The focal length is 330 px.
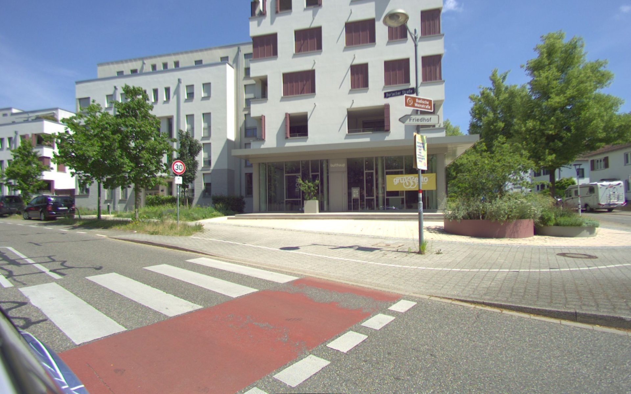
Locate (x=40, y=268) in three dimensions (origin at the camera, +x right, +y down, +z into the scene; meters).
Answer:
(-5.69, 1.50, 6.92)

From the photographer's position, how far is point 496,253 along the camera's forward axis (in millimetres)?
7971

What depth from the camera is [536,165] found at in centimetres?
1122

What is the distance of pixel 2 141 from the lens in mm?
43421

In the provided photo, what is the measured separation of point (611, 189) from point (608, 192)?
37cm

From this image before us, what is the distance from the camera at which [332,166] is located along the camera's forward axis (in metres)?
21.9

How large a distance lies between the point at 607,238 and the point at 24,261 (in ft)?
54.4

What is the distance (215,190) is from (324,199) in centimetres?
1336

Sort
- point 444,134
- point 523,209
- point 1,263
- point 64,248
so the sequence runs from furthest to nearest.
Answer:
1. point 444,134
2. point 523,209
3. point 64,248
4. point 1,263

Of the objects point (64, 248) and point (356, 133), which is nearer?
point (64, 248)

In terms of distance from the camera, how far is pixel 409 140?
19.2m

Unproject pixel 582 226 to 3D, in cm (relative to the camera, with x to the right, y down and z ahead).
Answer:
(925, 101, 1114)

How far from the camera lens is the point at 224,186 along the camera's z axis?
30914 millimetres

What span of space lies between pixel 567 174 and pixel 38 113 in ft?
257

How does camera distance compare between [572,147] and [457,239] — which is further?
[572,147]

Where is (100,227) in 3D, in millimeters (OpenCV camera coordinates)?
(-10426, 1541, 16255)

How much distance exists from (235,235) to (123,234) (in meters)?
5.03

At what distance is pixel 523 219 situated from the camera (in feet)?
36.3

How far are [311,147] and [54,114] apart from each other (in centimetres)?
4269

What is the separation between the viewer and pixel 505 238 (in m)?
10.8

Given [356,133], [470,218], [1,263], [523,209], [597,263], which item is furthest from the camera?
[356,133]

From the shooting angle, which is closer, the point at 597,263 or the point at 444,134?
the point at 597,263

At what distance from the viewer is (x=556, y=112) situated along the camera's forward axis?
24.2 meters
